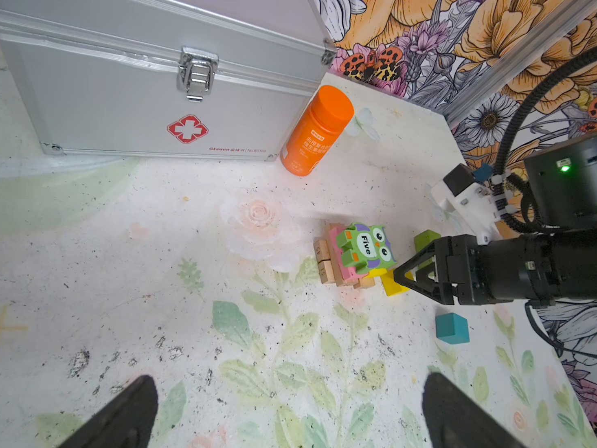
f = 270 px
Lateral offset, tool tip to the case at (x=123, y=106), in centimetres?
14.7 centimetres left.
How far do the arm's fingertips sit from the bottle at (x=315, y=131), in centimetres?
~29.7 centimetres.
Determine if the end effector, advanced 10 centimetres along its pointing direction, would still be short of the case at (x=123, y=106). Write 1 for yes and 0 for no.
1
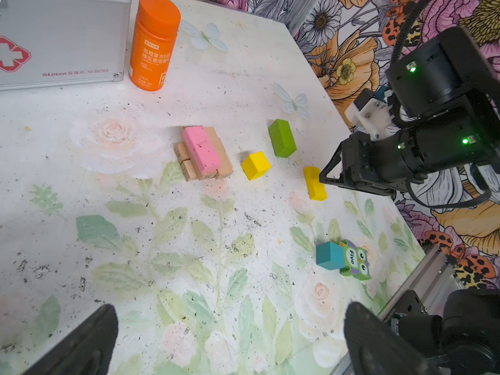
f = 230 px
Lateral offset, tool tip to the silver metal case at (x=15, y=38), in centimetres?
21.2 centimetres left.
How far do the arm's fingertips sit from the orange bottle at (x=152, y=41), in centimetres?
~31.8 centimetres.
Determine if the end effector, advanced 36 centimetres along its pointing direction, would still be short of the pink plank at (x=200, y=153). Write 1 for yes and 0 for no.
0
